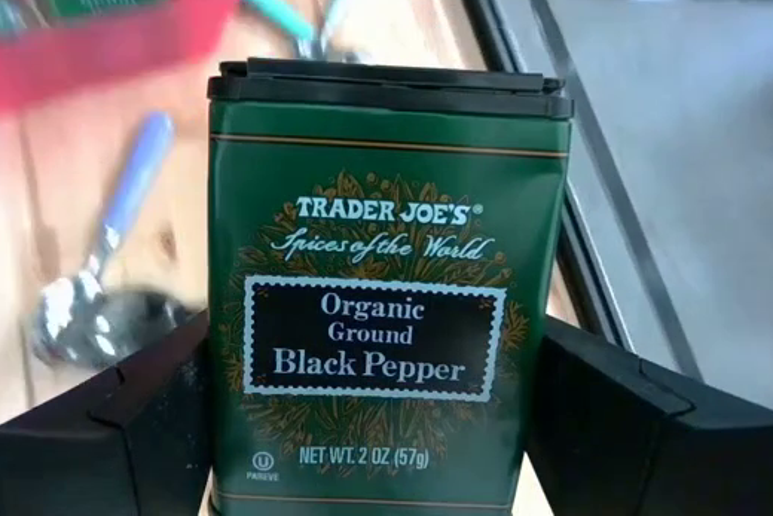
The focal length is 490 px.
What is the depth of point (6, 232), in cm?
27.1
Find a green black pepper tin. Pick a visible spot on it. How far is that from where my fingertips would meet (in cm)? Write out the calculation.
Where the fingertips would meet: pixel (373, 328), depth ≈ 10.9 cm
Green black pepper tin: pixel (390, 167), depth ≈ 7.3 cm
Ahead = object depth − fingertip depth = 7.3 − 10.9 = -3.6 cm
Right of the fingertips ≈ -0.1 cm
Down from the fingertips ≈ -3.0 cm
Straight-line distance = √(ahead² + right² + down²) = √((-3.6)² + (-0.1)² + (-3.0)²) = 4.7 cm
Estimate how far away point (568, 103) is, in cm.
7.1
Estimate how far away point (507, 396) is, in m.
0.081
